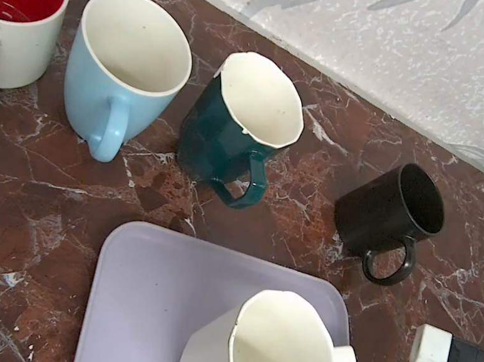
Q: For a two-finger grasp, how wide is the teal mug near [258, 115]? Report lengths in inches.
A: about 3.0 in
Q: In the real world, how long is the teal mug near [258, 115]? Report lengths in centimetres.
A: about 11.6 cm
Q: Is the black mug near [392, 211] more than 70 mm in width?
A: yes
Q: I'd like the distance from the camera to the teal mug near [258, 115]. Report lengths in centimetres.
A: about 37.3 cm
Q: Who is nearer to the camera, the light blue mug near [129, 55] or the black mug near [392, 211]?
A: the light blue mug
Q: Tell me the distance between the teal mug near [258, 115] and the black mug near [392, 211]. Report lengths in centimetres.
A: about 18.8 cm
